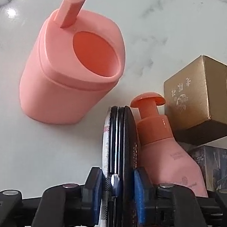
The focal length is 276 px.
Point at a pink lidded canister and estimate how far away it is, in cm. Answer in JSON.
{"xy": [72, 69], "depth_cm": 14.4}
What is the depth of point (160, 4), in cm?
31.3
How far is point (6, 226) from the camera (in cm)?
7.5
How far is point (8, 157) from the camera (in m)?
0.179
